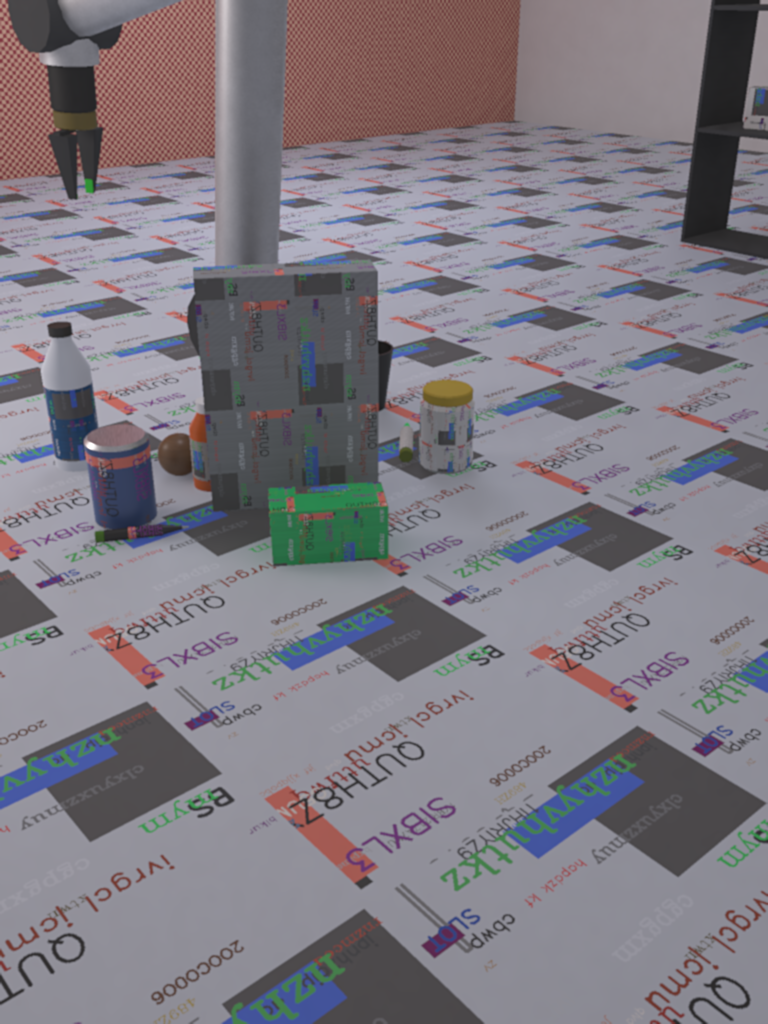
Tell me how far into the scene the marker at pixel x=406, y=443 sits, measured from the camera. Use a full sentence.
The distance between the lens and the marker at pixel x=406, y=443 is 142 cm.
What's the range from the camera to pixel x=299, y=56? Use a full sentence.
Pixel x=299, y=56 is at a depth of 391 cm.
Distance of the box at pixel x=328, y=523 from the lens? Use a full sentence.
From the lens, the box at pixel x=328, y=523 is about 114 cm away.
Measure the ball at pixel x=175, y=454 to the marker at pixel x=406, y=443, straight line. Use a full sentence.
The direct distance between the ball at pixel x=175, y=454 and the marker at pixel x=406, y=443 works out to 31 cm.
